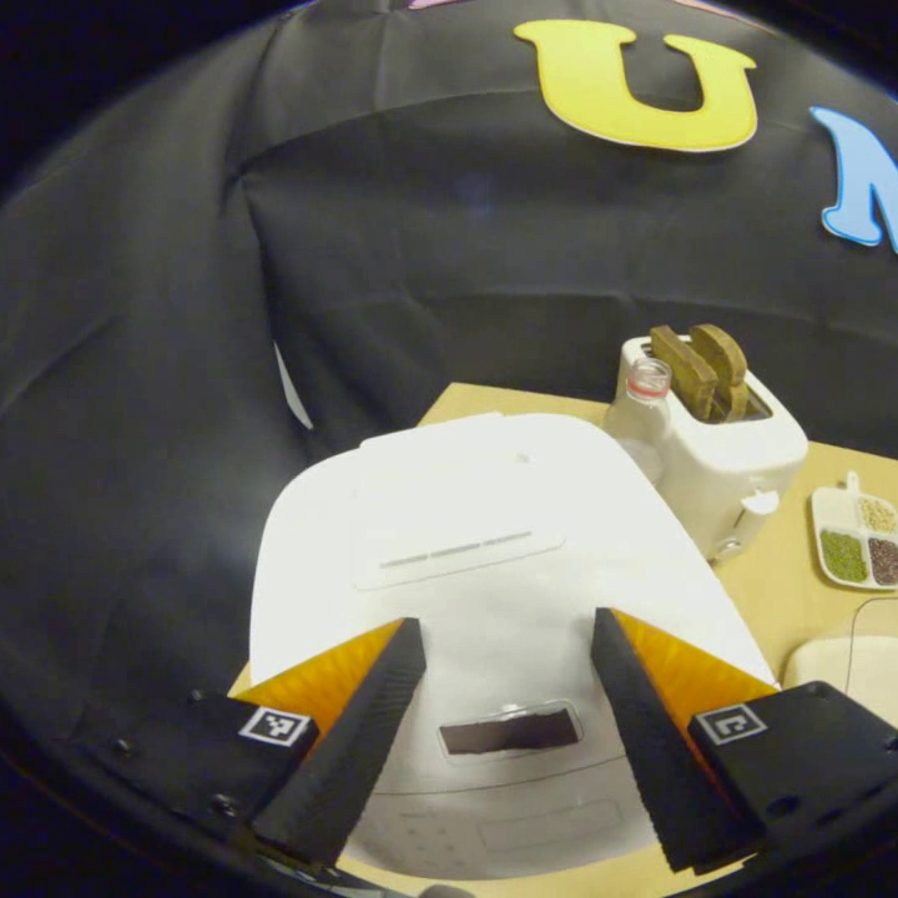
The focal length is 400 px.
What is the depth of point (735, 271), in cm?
48.7
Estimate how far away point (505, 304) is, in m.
0.63
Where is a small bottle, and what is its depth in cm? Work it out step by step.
Position in the image: (636, 415)
Edge pixels: (604, 415), (668, 422)
Size in the image = √((668 − 604)² + (422 − 415)²) = 64 px
Physical size ≈ 5.9 cm
Depth = focal length × physical size ÷ size in the image = 400 × 5.9 ÷ 64 = 36.9 cm
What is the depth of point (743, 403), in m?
0.36
